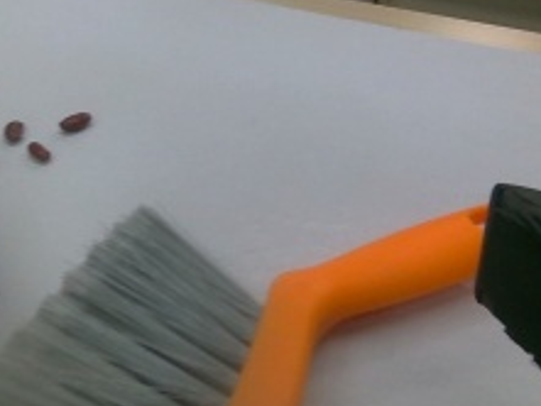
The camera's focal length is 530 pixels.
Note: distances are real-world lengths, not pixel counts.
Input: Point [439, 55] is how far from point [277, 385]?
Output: 10.6 in
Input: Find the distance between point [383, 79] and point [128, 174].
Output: 6.5 in
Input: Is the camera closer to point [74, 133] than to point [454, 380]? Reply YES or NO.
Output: NO
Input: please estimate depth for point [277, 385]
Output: 5.5 in
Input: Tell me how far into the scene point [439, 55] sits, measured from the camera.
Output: 13.6 in
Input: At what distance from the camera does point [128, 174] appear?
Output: 8.7 in
